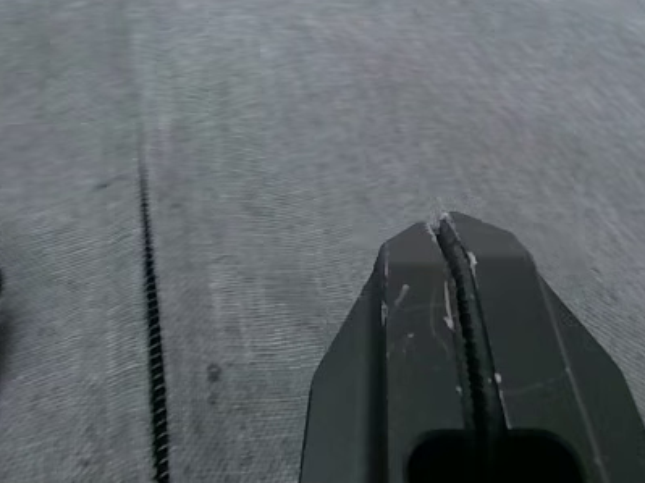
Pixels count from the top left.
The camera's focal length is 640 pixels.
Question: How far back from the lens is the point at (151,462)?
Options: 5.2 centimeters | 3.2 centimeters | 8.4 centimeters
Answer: 8.4 centimeters

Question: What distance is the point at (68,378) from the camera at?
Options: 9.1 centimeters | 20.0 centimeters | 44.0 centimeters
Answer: 9.1 centimeters

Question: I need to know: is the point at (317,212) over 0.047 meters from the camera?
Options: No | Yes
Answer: Yes

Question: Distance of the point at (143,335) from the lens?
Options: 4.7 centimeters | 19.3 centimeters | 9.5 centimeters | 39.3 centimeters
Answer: 9.5 centimeters

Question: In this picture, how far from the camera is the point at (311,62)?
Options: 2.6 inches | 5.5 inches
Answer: 5.5 inches

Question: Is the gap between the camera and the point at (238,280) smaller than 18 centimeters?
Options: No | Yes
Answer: Yes

